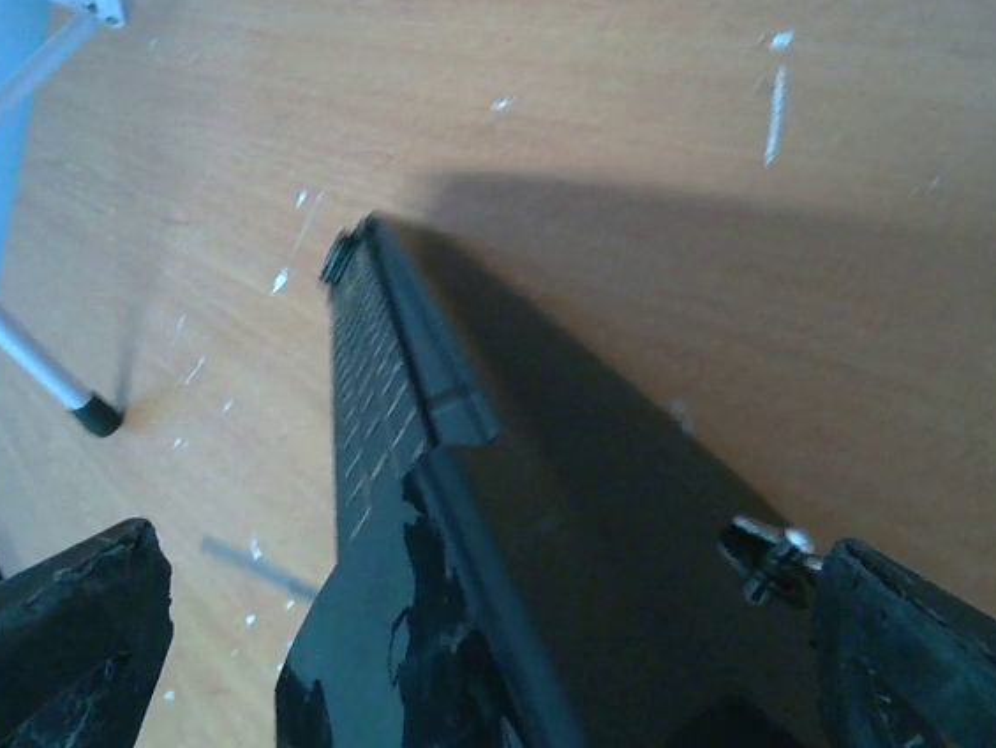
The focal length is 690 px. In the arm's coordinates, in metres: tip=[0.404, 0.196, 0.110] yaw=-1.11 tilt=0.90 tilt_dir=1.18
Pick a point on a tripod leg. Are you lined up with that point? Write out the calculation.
Tripod leg: pixel (99, 417)
Where the gripper would land, going straight down: (750, 497)
Error right in the picture ≈ -0.369 m
Error up in the picture ≈ 0.024 m
Picture right, in the arm's axes = (cos(yaw), sin(yaw)) = (cos(-1.11), sin(-1.11)) = (0.445, -0.896)
Picture up, in the arm's axes = (-sin(yaw), cos(yaw)) = (0.896, 0.445)
Move = error right × picture right + error up × picture up = -0.369 × (0.445, -0.896) + 0.024 × (0.896, 0.445) = (-0.143, 0.341) m
New position = tip + move = (0.404, 0.196) + (-0.143, 0.341) = (0.261, 0.537) m
Distance to move = √((-0.143)² + 0.341²) = 0.370 m
Lined up (within 0.02 m)? 0.370 ≥ 0.02, so no
